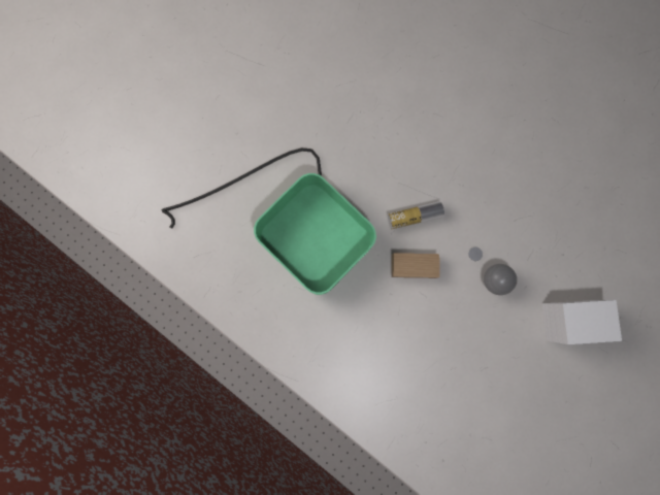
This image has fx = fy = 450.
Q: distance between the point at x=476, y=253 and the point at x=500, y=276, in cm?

5.2

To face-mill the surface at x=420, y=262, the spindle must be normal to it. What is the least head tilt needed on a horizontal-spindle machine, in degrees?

90

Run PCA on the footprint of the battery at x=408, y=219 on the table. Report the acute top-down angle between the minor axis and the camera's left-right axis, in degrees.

73

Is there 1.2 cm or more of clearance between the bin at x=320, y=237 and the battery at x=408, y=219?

yes

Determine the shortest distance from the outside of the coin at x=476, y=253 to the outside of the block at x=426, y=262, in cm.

4.3

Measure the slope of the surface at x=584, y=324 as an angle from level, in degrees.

0

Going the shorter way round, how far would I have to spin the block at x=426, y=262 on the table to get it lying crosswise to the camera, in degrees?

1

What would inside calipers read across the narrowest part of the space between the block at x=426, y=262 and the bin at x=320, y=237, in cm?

2.9

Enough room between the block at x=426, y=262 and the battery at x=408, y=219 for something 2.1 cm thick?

yes

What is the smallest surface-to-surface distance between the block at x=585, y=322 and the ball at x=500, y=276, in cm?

4.8

